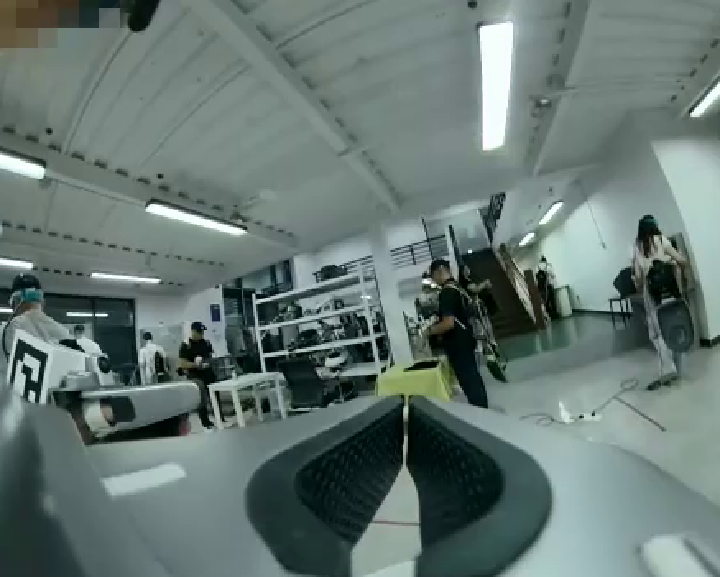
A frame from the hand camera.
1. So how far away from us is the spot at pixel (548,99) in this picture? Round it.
Somewhere near 1.4m.
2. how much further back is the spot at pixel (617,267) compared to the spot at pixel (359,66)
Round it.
The spot at pixel (617,267) sits 1.3m further back.
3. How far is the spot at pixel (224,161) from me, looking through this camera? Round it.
That's 2.4m.
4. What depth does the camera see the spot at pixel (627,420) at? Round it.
1.2m, roughly.
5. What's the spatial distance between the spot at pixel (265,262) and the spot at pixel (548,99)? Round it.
Straight line: 5.2m.
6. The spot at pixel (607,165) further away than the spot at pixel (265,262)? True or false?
false
